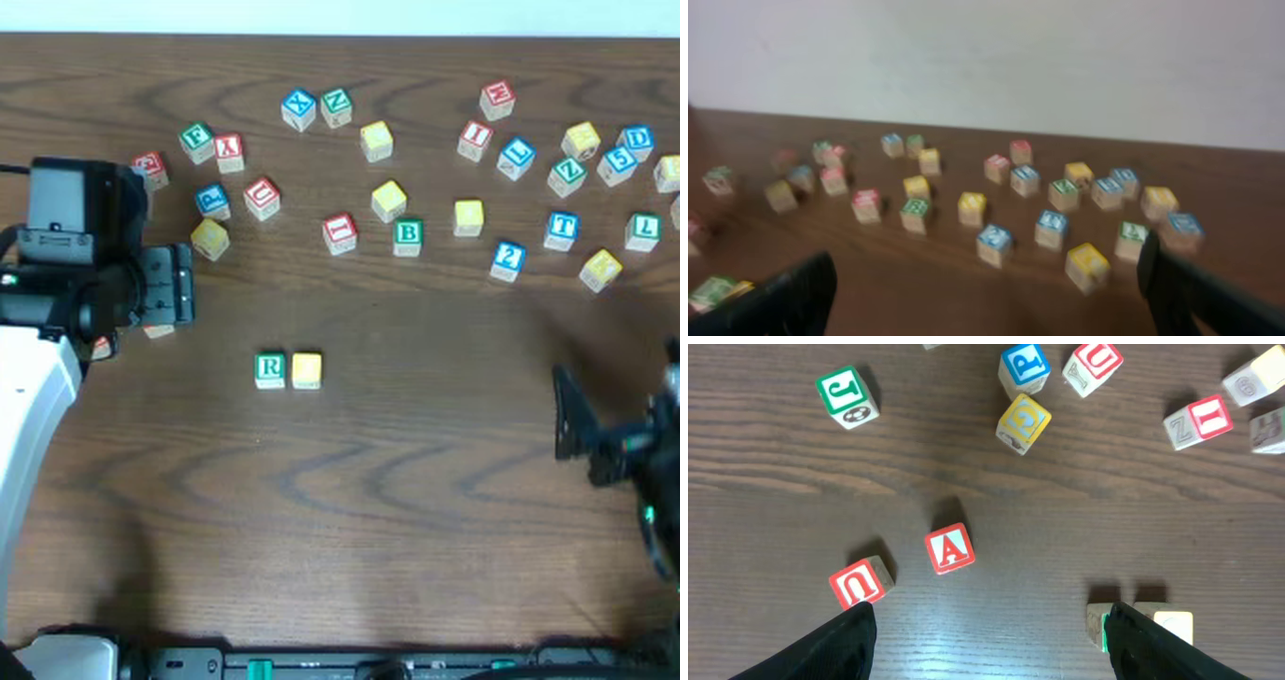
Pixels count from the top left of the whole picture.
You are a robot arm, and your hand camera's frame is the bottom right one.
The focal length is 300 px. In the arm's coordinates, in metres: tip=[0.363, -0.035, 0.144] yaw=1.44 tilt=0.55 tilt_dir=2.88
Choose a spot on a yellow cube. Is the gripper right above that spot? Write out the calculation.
Yellow cube: pixel (1025, 420)
Spot straight below the gripper: (971, 570)
Error right in the picture ≈ 0.036 m
Error up in the picture ≈ 0.114 m
Picture right, in the arm's axes = (cos(yaw), sin(yaw)) = (cos(1.44), sin(1.44)) = (0.130, 0.991)
Picture up, in the arm's axes = (-sin(yaw), cos(yaw)) = (-0.991, 0.130)
Move = error right × picture right + error up × picture up = 0.036 × (0.130, 0.991) + 0.114 × (-0.991, 0.130) = (-0.108, 0.050) m
Goal = tip + move = (0.363, -0.035) + (-0.108, 0.050) = (0.255, 0.015) m
Distance to move = √((-0.108)² + 0.050²) = 0.119 m
Lined up (within 0.02 m)? 0.119 ≥ 0.02, so no
